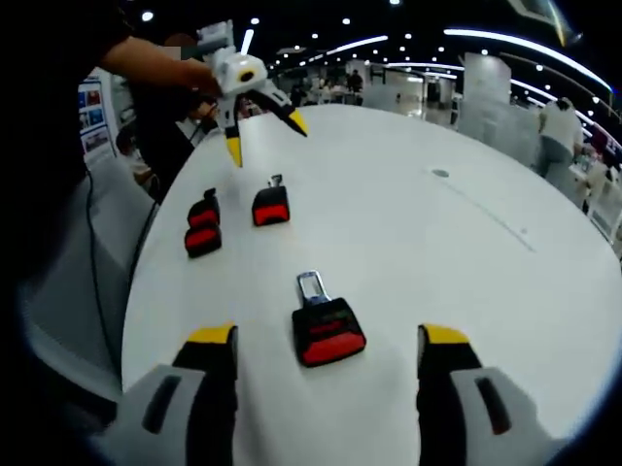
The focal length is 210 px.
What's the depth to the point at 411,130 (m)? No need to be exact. Along the camera's viewing axis, the point at 411,130 is 0.68 m out.
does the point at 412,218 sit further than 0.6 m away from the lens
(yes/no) no
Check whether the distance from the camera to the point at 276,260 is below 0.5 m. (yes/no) yes
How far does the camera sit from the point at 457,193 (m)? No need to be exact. The point at 457,193 is at a depth of 0.31 m.
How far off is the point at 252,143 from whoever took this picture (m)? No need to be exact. The point at 252,143 appears at a camera distance of 0.67 m.
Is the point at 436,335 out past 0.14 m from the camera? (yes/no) no
